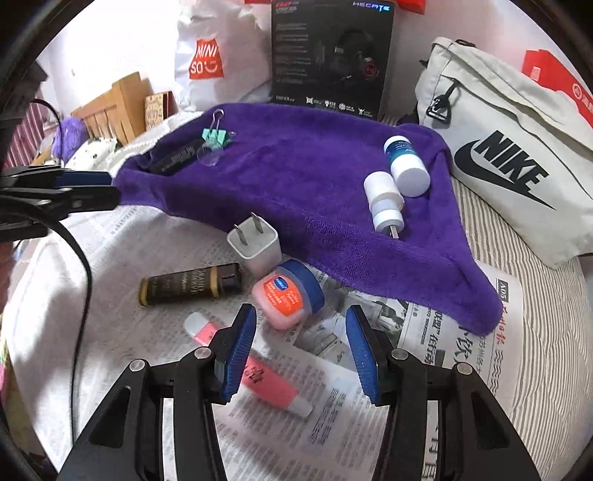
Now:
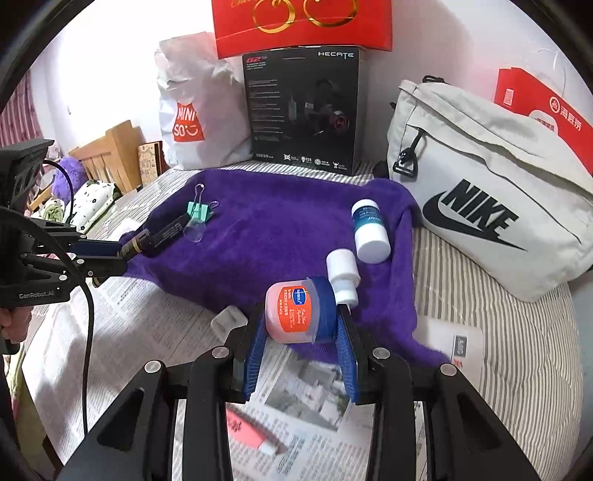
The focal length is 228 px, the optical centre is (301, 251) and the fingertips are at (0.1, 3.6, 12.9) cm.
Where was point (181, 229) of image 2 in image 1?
[194, 153]
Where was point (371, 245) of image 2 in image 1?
[411, 173]
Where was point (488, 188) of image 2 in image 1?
[520, 143]
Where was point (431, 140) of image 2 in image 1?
[465, 91]
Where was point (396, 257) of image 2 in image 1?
[435, 191]
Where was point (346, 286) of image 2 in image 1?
[390, 207]
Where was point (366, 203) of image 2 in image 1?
[401, 138]
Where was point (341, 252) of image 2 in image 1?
[382, 174]
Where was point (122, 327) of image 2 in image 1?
[113, 258]
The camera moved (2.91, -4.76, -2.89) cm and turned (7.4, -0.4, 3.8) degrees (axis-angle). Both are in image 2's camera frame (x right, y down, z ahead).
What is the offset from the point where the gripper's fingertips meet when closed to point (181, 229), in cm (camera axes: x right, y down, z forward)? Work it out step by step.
In image 1: (194, 153)
Lens distortion: too large to triangulate
Depth by eye ≈ 28.1 cm
Right of the camera ≈ -16.4 cm
Down from the camera ≈ -3.1 cm
Offset = (right, down, depth) - fingertips = (-16.4, -3.1, 28.1) - (0.1, 3.6, 12.9) = (-16.5, -6.7, 15.2) cm
Is that point where the fingertips would close? no
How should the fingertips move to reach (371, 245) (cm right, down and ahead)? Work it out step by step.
In image 1: (411, 173)
Lens distortion: too large to triangulate
Depth by eye ≈ 21.9 cm
Right of the camera ≈ 7.0 cm
Down from the camera ≈ -0.6 cm
Offset = (right, down, depth) - fingertips = (7.0, -0.6, 21.9) - (0.1, 3.6, 12.9) = (6.9, -4.2, 9.0) cm
Is that point where the fingertips would close? no
